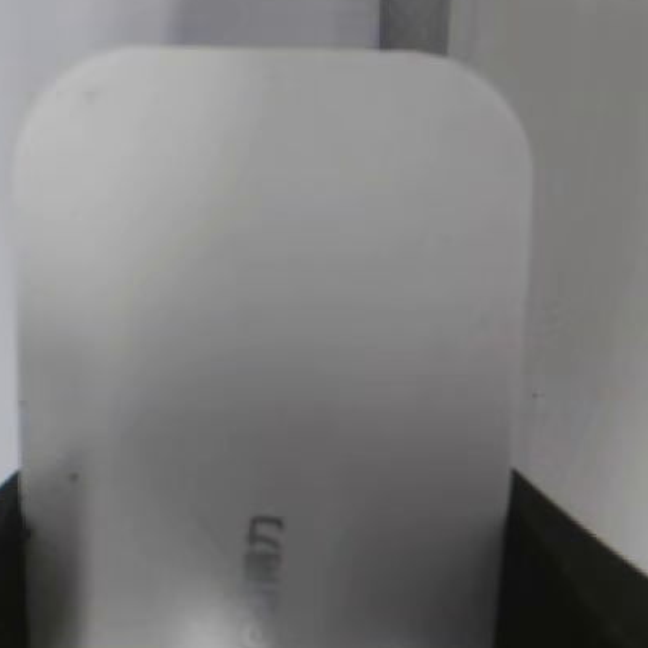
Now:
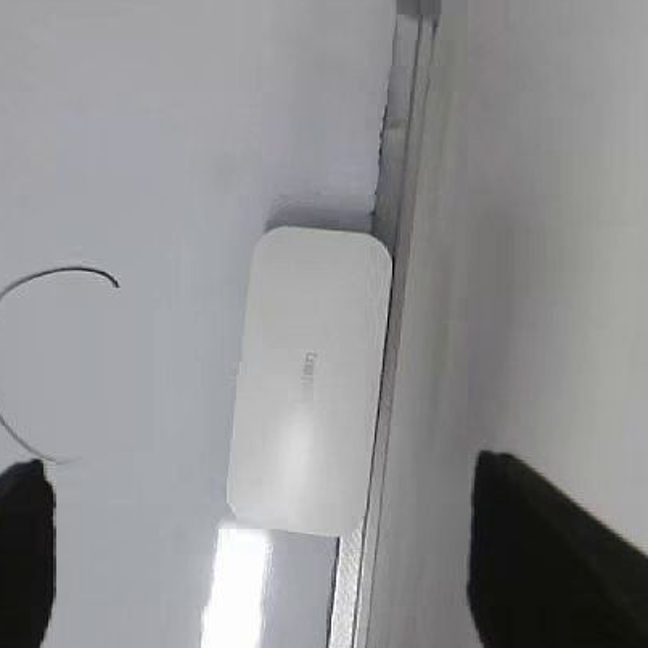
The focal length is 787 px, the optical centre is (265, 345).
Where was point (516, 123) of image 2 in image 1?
out of view
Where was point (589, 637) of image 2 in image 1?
on the gripper
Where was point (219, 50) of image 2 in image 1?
out of view
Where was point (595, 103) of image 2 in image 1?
out of view
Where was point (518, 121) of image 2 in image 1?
out of view
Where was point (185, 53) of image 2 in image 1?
out of view
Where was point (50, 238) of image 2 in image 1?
out of view
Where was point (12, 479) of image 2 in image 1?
on the gripper
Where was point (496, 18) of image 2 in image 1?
out of view
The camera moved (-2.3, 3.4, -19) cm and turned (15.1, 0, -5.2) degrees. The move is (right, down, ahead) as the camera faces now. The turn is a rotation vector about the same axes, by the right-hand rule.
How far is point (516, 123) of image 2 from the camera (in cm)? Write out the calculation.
Match in image 1: out of view, so can't triangulate
Depth by eye ≈ 35.8 cm
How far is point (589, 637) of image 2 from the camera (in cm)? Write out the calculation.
Match in image 1: it moves with the camera, so can't triangulate
Depth by eye ≈ 8.3 cm
